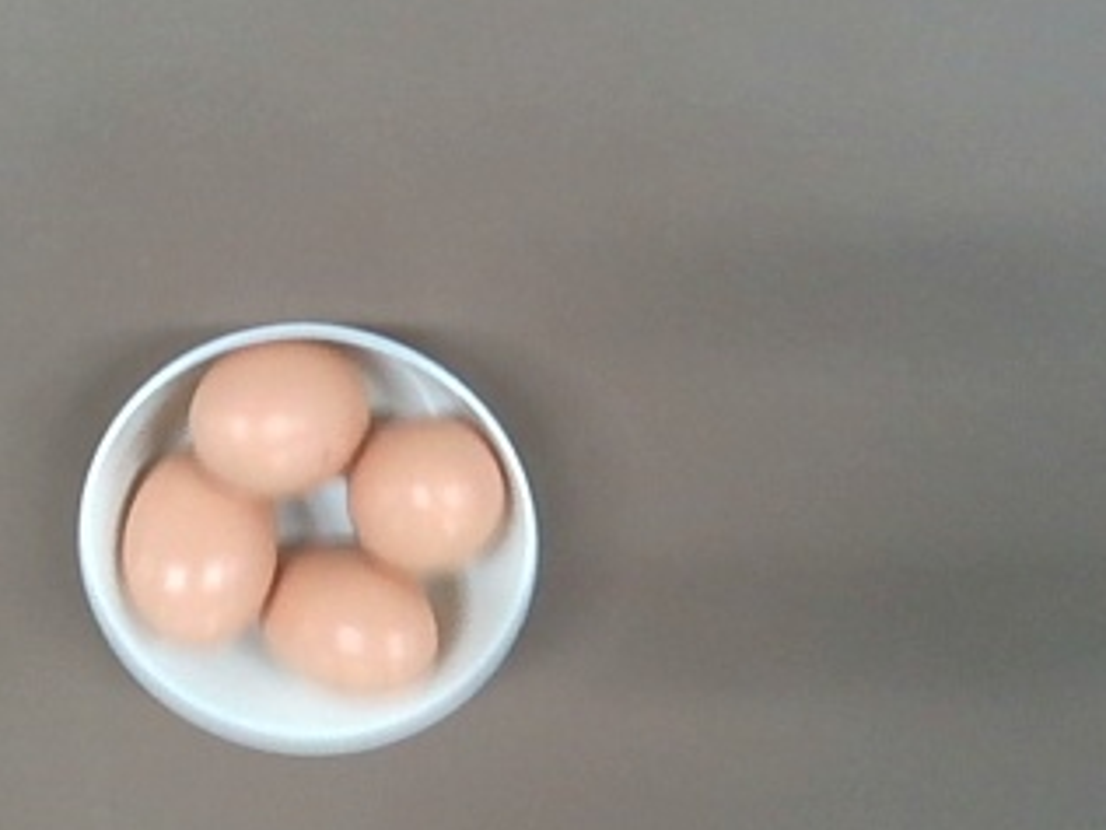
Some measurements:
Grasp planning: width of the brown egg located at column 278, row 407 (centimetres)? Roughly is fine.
About 5 centimeters across.

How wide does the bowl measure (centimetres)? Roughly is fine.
roughly 12 centimeters

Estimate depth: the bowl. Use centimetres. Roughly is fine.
Roughly 38 centimeters from the viewpoint.

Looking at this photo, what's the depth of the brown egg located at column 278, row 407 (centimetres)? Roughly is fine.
The brown egg located at column 278, row 407 sits about 34 centimeters away.

